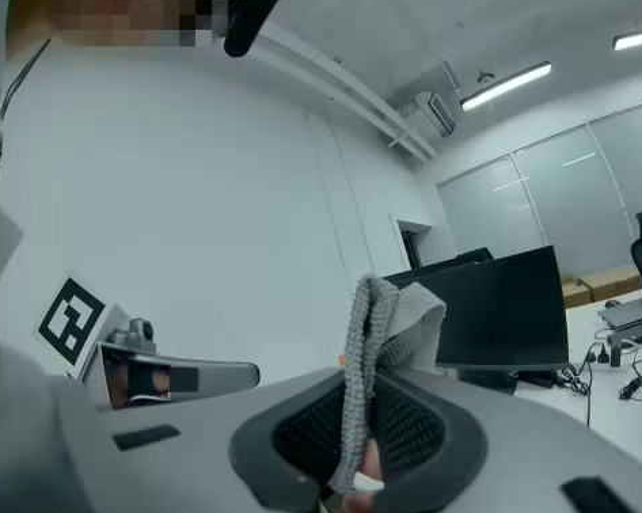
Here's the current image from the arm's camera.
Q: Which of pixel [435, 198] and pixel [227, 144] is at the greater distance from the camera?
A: pixel [435, 198]
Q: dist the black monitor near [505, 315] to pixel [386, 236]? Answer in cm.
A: 154.8 cm
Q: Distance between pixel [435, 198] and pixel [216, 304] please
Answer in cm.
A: 310.6 cm
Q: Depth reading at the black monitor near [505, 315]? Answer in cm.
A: 39.3 cm
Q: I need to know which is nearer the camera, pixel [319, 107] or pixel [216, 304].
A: pixel [216, 304]
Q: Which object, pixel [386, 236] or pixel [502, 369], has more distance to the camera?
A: pixel [386, 236]
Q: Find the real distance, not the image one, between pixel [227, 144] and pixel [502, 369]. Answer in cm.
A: 165.7 cm
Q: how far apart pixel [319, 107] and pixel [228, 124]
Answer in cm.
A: 109.9 cm
